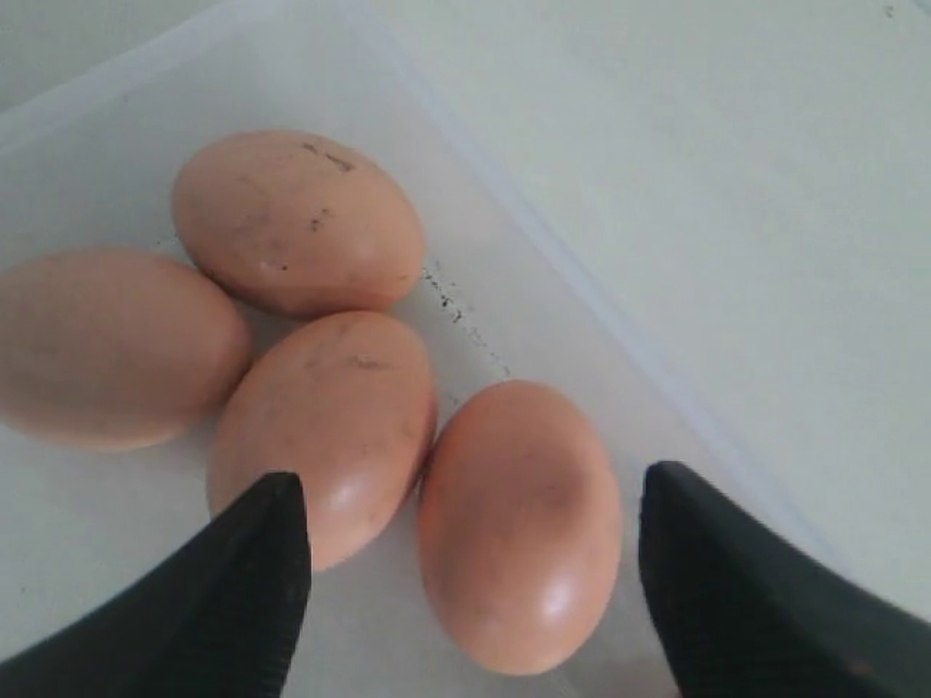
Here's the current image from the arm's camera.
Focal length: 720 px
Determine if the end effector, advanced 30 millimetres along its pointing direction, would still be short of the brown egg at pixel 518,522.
no
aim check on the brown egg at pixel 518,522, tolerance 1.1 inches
yes
